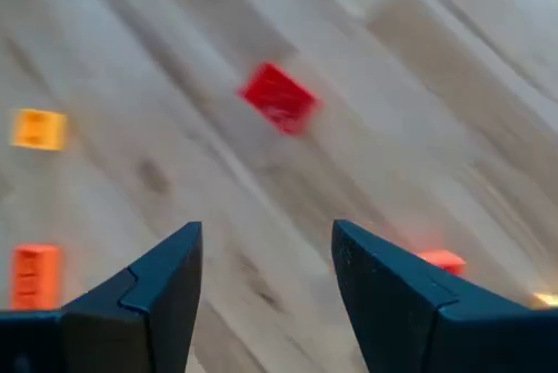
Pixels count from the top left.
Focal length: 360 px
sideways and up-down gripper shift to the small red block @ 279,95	Right 20 millimeters; up 19 millimeters.
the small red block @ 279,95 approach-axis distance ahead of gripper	158 millimeters.
